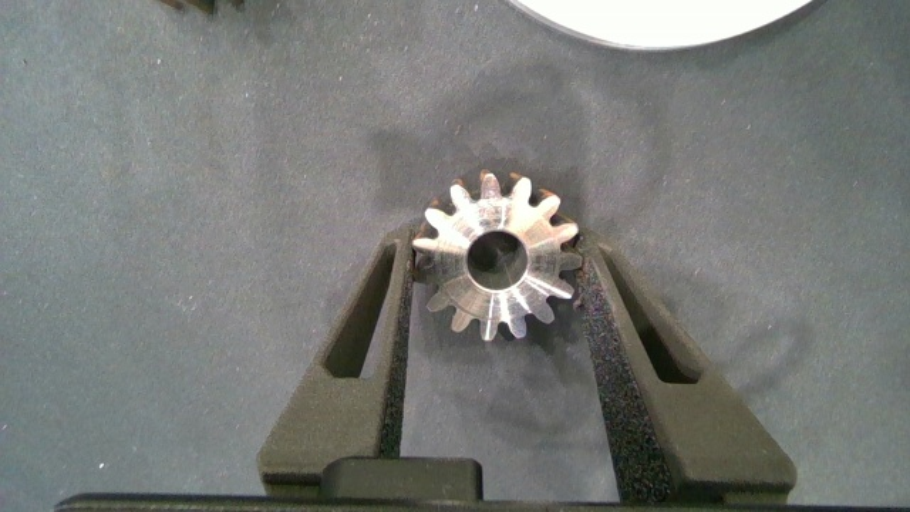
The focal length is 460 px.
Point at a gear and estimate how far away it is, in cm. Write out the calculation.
Position in the image: (501, 260)
Opposite edges: (480, 178), (520, 338)
Apparent size = √((520 − 480)² + (338 − 178)²) = 165 px
True size ≈ 4.5 cm
Distance = focal length × true size ÷ apparent size = 460 × 4.5 ÷ 165 = 12.5 cm
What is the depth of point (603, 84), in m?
0.128
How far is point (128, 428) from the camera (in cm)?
15.2
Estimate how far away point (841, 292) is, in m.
0.142
